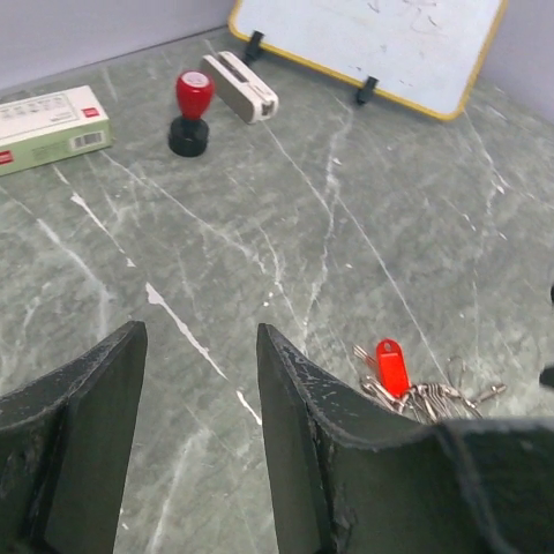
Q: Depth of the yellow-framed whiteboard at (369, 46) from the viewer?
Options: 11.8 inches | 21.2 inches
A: 21.2 inches
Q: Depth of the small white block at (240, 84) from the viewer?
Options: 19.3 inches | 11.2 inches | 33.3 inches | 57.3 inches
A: 19.3 inches
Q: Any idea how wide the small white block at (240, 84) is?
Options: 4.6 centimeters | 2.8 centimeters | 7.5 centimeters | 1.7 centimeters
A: 4.6 centimeters
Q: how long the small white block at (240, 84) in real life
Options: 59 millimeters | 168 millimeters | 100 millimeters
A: 100 millimeters
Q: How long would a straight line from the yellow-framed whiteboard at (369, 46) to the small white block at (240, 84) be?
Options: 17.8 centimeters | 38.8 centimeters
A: 17.8 centimeters
